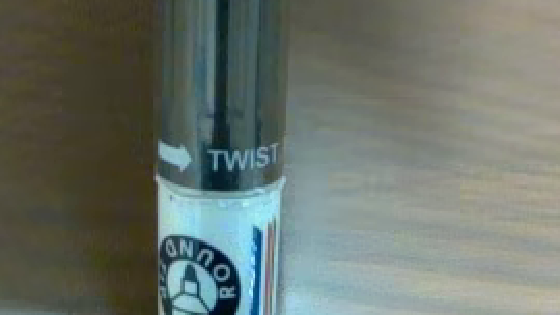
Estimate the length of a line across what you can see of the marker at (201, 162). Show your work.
Actual size: about 1.4 cm
Edges: (155, 161), (282, 164)
Apparent size = sqrt((282 - 155)^2 + (164 - 161)^2) = 127 px
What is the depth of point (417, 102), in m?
0.097
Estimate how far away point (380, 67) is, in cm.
9.4
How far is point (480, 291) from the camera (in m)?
0.110
